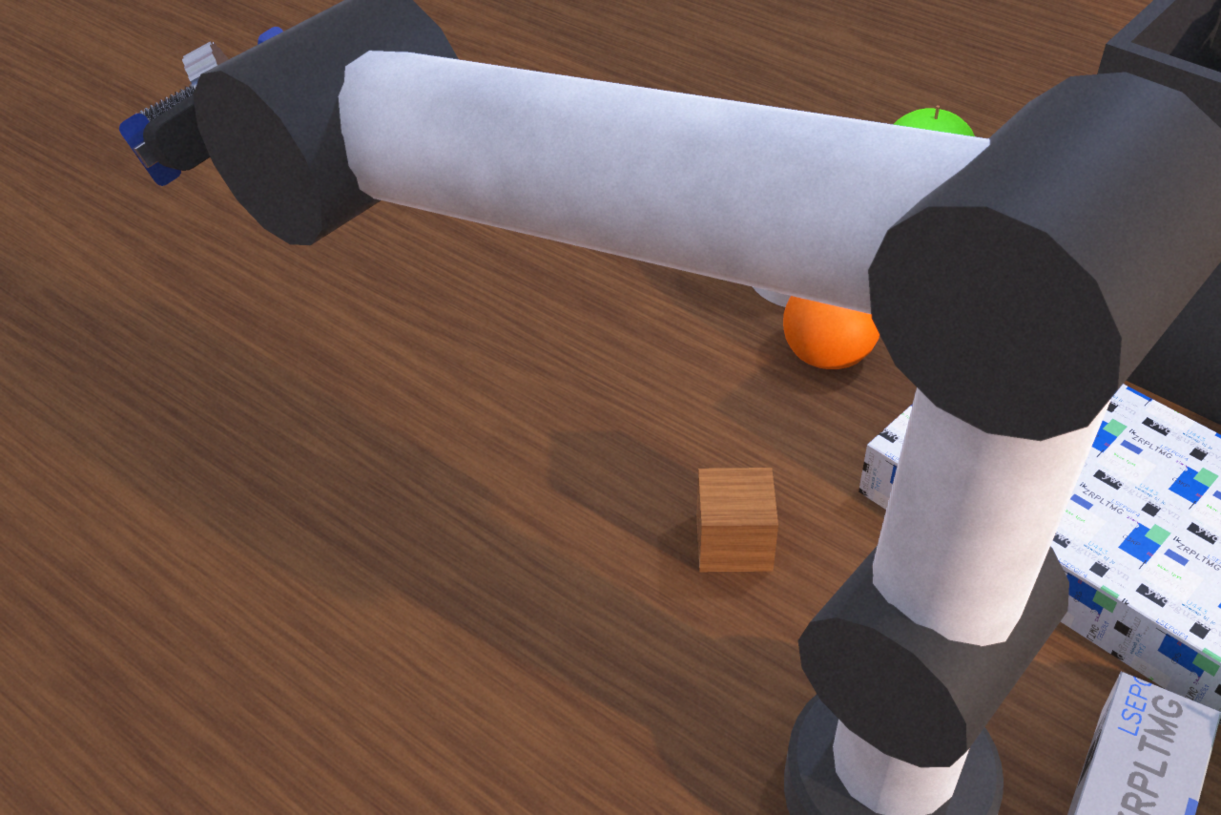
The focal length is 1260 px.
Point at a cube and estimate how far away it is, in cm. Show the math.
Location: (736, 519)
Opposite edges: (737, 468), (737, 571)
Apparent size = 571 - 468 = 103 px
True size ≈ 5.9 cm
Distance = focal length · true size / apparent size = 1260 · 5.9 / 103 = 72.2 cm
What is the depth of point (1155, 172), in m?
0.349
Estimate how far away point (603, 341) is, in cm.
86.9
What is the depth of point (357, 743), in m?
0.658
